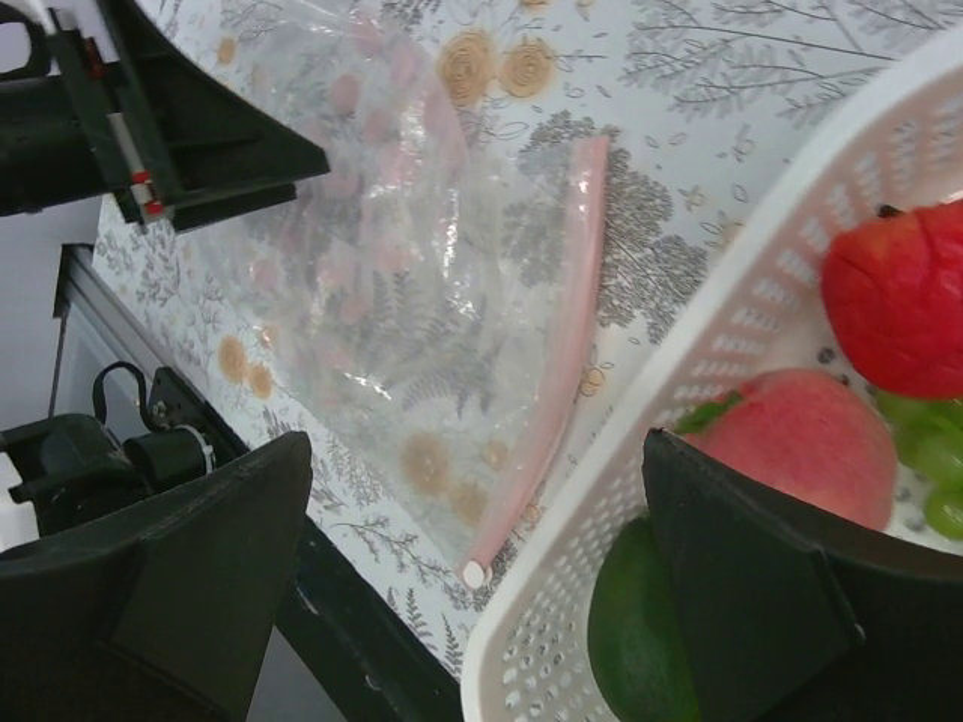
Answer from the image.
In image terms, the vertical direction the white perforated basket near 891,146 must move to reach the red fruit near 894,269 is down.
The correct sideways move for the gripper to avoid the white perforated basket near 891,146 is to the left.
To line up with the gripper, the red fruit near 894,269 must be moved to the left in this image.
